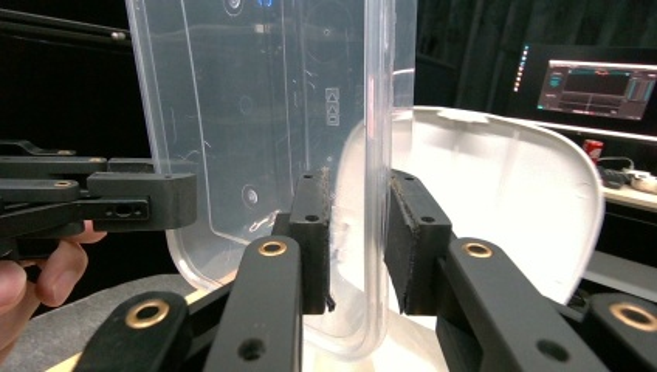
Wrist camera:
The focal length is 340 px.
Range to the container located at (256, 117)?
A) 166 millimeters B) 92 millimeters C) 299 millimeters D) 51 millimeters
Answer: A
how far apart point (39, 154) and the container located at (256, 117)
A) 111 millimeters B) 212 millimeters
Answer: A
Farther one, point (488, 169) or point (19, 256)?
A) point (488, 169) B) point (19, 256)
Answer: A
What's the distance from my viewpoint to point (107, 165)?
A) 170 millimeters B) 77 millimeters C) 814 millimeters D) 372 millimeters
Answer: A
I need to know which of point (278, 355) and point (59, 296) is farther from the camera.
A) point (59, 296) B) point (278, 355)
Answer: A
